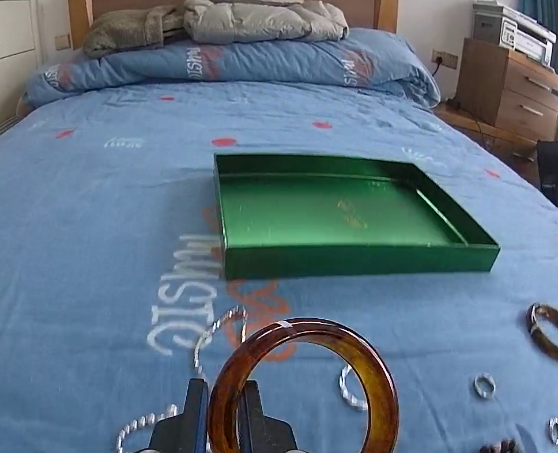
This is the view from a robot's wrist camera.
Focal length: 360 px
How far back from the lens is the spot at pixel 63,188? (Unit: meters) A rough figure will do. 0.44
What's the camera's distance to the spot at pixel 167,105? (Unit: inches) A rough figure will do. 33
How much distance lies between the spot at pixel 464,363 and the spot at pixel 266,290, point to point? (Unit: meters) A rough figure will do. 0.18
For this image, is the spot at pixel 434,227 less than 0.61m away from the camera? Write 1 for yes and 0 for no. 1
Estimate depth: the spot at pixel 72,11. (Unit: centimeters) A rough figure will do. 129
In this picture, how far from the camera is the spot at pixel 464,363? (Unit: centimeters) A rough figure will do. 24
